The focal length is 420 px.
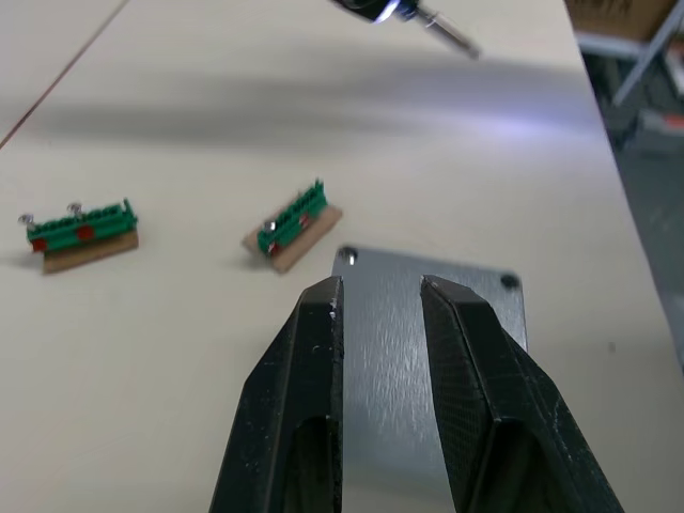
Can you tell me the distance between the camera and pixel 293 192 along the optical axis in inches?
10.18

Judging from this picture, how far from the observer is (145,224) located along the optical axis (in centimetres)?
24.0

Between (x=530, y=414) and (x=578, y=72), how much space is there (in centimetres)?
38.4

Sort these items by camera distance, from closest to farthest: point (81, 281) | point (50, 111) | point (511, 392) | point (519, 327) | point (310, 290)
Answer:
1. point (511, 392)
2. point (310, 290)
3. point (519, 327)
4. point (81, 281)
5. point (50, 111)

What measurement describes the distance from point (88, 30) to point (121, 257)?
0.805ft

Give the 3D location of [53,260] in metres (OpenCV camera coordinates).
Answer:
(-0.146, 0.003, 0.209)

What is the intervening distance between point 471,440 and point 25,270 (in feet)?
0.809

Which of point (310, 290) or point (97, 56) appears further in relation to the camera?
point (97, 56)

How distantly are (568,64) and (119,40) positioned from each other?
0.378 m

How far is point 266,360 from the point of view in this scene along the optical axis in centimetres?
7.0

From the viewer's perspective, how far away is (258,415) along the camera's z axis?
61mm

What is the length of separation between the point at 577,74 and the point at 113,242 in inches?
14.70

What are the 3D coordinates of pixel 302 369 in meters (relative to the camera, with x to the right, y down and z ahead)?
(-0.006, 0.018, 0.065)

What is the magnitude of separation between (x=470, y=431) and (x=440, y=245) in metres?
0.184

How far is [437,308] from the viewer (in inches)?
3.32

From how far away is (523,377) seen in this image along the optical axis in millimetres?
64

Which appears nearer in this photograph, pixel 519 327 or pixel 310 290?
pixel 310 290

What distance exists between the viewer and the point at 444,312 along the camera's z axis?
7.9 centimetres

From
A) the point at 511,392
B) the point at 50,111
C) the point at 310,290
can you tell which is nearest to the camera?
the point at 511,392

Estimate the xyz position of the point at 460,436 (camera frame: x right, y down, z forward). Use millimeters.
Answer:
(19, 30, 69)

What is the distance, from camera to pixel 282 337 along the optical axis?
74mm

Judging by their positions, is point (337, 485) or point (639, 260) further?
point (639, 260)

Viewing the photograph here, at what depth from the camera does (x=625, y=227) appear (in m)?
0.262
